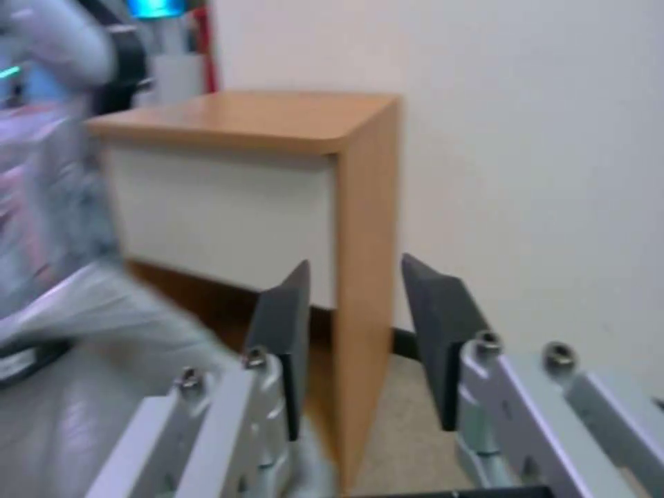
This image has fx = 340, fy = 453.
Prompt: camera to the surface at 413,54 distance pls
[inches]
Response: 23.7 inches

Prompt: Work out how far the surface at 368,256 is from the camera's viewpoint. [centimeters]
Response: 54.9 centimeters

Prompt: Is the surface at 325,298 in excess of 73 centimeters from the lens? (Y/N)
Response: N

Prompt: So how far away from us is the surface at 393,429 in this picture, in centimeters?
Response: 65.7 centimeters

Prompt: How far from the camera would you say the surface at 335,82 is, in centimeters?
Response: 67.3 centimeters

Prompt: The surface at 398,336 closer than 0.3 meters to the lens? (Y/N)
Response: N

